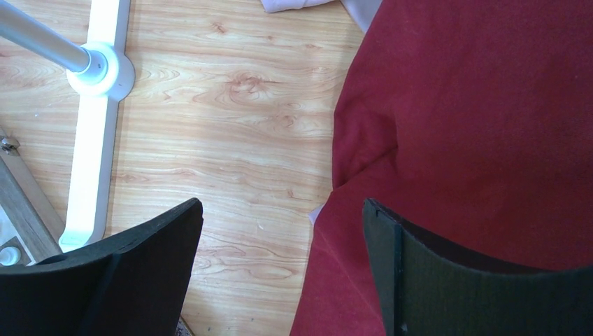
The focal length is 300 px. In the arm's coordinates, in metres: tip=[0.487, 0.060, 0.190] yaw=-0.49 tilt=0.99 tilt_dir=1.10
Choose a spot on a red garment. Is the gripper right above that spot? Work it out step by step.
Red garment: pixel (489, 105)
Going straight down, the gripper lands at: (293, 205)
Offset right in the picture ≈ 0.107 m
Offset up in the picture ≈ 0.052 m
Picture right, in the arm's axes = (cos(yaw), sin(yaw)) = (cos(-0.49), sin(-0.49)) = (0.882, -0.471)
Picture up, in the arm's axes = (-sin(yaw), cos(yaw)) = (0.471, 0.882)
Move = offset right × picture right + offset up × picture up = 0.107 × (0.882, -0.471) + 0.052 × (0.471, 0.882) = (0.119, -0.005) m
Goal = tip + move = (0.487, 0.060) + (0.119, -0.005) = (0.606, 0.055) m
Distance to move = √(0.119² + (-0.005)²) = 0.119 m
Lined up (within 0.02 m)? 0.119 ≥ 0.02, so no
